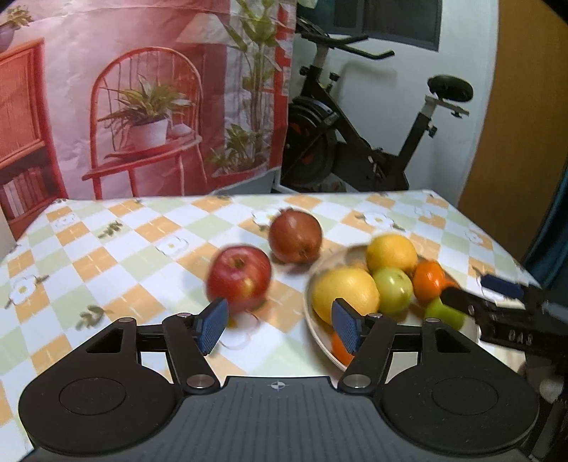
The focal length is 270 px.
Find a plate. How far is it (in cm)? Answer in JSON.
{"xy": [348, 255], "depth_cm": 30.9}
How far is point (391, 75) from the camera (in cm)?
110.9
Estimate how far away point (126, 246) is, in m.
0.324
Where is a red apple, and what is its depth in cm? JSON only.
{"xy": [239, 276], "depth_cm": 22.4}
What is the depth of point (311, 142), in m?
1.265
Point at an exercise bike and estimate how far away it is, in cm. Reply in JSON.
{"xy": [314, 153], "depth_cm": 130.4}
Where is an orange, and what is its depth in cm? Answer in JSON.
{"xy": [429, 279], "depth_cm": 23.6}
